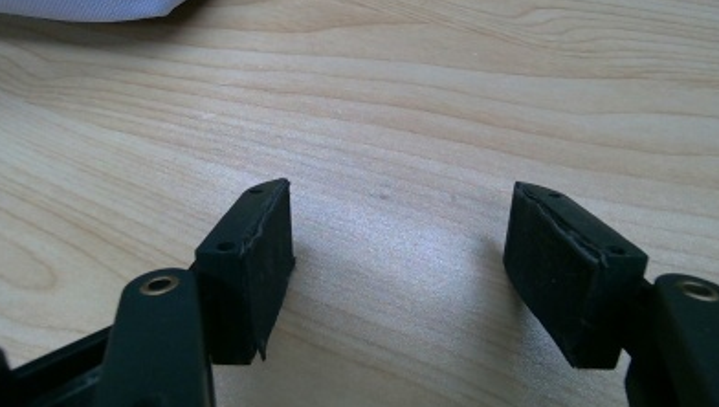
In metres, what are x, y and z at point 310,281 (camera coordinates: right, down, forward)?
(-0.013, 0.020, 0.104)

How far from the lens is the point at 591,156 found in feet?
0.40

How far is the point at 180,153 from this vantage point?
12.4 cm

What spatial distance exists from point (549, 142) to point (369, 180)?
5.9 centimetres

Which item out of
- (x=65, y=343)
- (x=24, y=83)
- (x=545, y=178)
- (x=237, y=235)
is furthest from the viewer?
(x=24, y=83)

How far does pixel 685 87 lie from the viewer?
13.6 centimetres

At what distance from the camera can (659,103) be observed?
0.13m

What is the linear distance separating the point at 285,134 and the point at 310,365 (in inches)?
2.74

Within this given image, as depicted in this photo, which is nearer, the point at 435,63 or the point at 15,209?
the point at 15,209

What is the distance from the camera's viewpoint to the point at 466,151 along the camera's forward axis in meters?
0.12

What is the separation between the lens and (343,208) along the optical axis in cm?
11.4

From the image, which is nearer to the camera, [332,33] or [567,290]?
[567,290]

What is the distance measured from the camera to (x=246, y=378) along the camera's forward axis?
93mm

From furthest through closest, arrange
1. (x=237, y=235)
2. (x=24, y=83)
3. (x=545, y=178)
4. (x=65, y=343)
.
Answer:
(x=24, y=83)
(x=545, y=178)
(x=65, y=343)
(x=237, y=235)

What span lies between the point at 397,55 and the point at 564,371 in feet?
0.37

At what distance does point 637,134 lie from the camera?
0.13 m

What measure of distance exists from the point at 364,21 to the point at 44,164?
118 millimetres

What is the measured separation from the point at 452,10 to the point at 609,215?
9.8cm

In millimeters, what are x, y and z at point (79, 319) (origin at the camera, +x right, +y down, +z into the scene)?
(-70, 29, 100)

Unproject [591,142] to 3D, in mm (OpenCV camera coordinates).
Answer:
(74, -20, 125)

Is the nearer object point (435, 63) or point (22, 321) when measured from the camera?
point (22, 321)

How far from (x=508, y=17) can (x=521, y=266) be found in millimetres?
112

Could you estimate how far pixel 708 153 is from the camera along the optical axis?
12.3 centimetres
